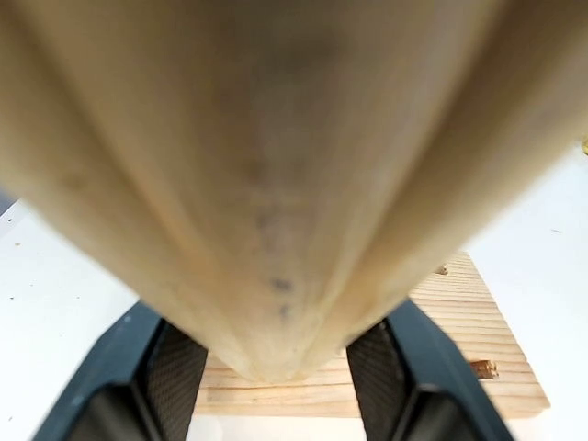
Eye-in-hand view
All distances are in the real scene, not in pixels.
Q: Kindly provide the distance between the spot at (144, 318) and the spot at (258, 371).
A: It's about 3.7 centimetres.
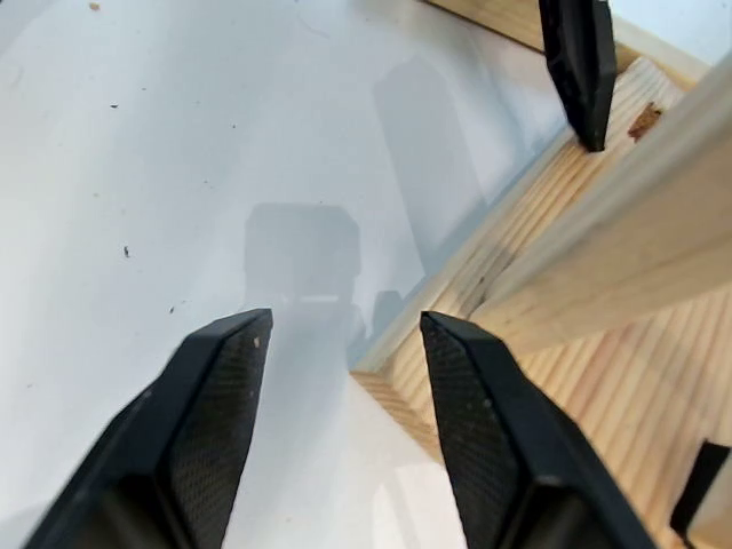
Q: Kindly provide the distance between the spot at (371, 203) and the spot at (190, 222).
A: It's about 7.0 centimetres.
